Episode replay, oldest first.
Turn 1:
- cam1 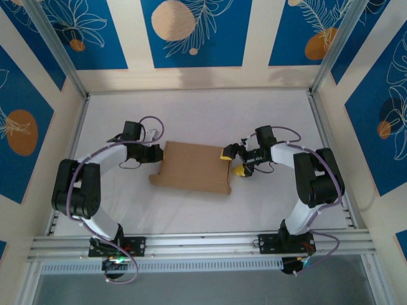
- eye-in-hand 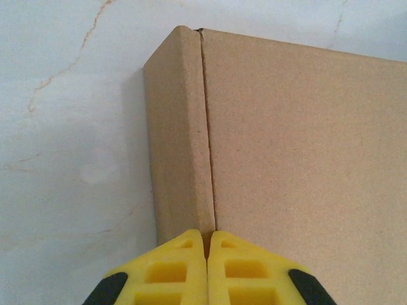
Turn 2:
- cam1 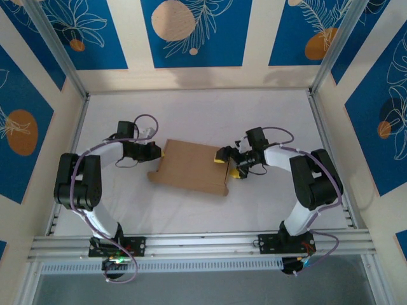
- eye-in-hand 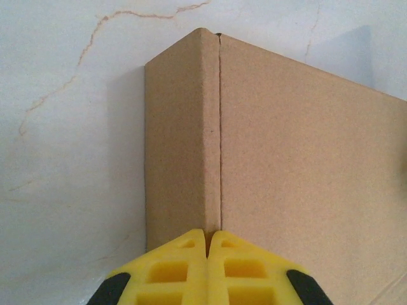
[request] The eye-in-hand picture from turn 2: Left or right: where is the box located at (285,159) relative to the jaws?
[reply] For the box located at (285,159), it's right.
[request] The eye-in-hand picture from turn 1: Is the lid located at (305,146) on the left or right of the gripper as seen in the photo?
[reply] The lid located at (305,146)? right.
